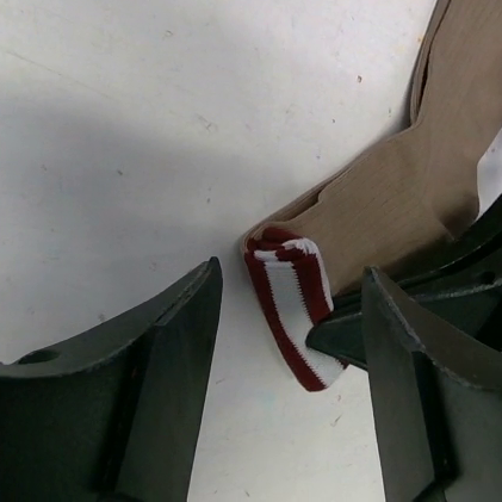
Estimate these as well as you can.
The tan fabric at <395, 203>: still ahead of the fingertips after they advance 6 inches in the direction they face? no
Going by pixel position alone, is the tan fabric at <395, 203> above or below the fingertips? In the image, the tan fabric at <395, 203> is above the fingertips.
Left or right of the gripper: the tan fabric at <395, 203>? Right for the tan fabric at <395, 203>.
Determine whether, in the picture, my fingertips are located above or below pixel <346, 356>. The fingertips appear above pixel <346, 356> in the picture.
